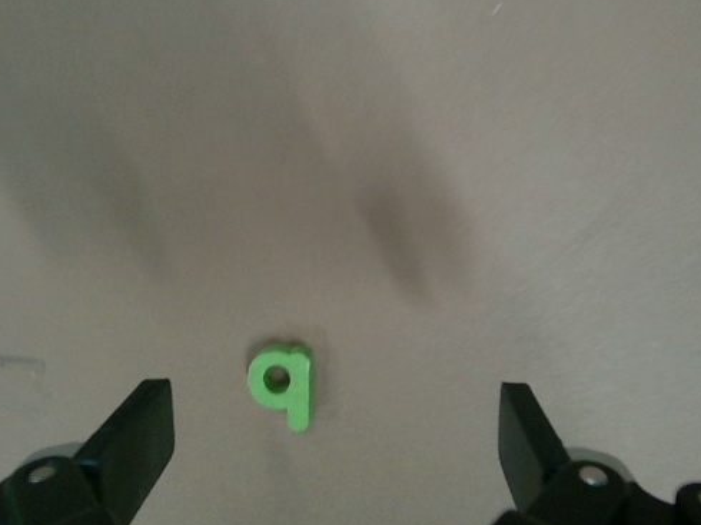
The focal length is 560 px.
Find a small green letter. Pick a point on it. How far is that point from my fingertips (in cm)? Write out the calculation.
Where the fingertips would meet: pixel (336, 414), depth ≈ 16.4 cm
Small green letter: pixel (282, 366), depth ≈ 21.8 cm
Forward = object depth - fingertip depth = 21.8 - 16.4 = 5.4 cm
Right of the fingertips ≈ -2.4 cm
Down from the fingertips ≈ 0.2 cm
Total distance = √(forward² + right² + down²) = √(5.4² + (-2.4)² + 0.2²) = 5.9 cm
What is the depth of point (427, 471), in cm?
22.2
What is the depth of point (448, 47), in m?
0.197
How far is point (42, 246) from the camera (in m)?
0.217
